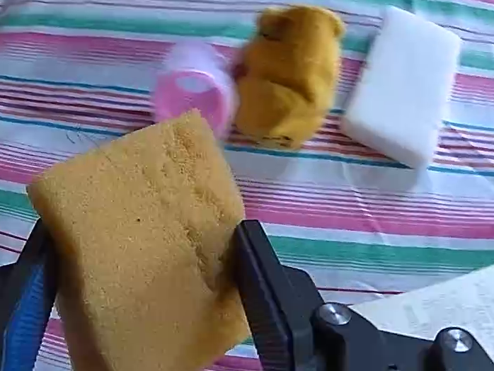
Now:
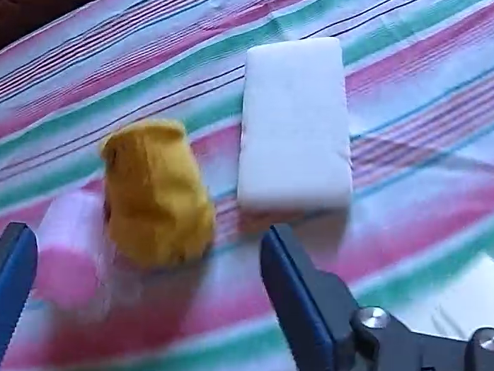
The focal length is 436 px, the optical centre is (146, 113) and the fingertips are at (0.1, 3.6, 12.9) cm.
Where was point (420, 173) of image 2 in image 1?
[477, 177]
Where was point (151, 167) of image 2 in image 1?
[318, 50]
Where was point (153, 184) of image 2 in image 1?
[312, 64]
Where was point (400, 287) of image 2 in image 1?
[436, 257]
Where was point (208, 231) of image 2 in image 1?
[316, 131]
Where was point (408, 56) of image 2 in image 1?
out of view
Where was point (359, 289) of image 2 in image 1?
[405, 244]
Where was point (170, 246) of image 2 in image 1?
[293, 125]
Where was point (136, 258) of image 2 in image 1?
[247, 124]
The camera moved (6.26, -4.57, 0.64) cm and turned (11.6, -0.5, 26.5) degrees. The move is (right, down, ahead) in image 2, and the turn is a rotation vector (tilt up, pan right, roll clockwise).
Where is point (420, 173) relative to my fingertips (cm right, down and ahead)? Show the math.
Same point in image 1: (477, 177)
Lens distortion: too large to triangulate
Depth by eye ≈ 18.8 cm
Right of the camera ≈ 13.9 cm
Down from the camera ≈ 3.0 cm
Offset = (right, down, depth) - fingertips = (13.9, 3.0, 18.8) - (0.1, 3.6, 12.9) = (13.8, -0.6, 5.9) cm
Is that point where the fingertips would close? no
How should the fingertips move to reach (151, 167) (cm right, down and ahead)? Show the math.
Same point in image 1: (318, 50)
Lens distortion: large, but it mostly cancels out here
Corrected for the turn = (318, 50) rotated by (-11.6, 0.5, -26.5) degrees = (292, 66)
Shift in x = 292 - 151 = 141 px
Pixels from centre = 292 - 146 = 146 px
Depth = (focal length × move right - pixels from centre × move ahead) / shift = (436 × 6.26 - 146 × 0.64) / 141 = (2729.36 - 93.44) / 141 = 2635.92 / 141 = 18.7 cm
Right of the camera = (x - centre x) × depth / focal length = (151 - 146) × 18.7 / 436 = 0.2 cm
Down from the camera = (y - centre y) × depth / focal length = (167 - 113) × 18.7 / 436 = 2.3 cm
Offset = (right, down, depth) - fingertips = (0.2, 2.3, 18.7) - (0.1, 3.6, 12.9) = (0.1, -1.3, 5.8) cm
Is that point where the fingertips would close? no
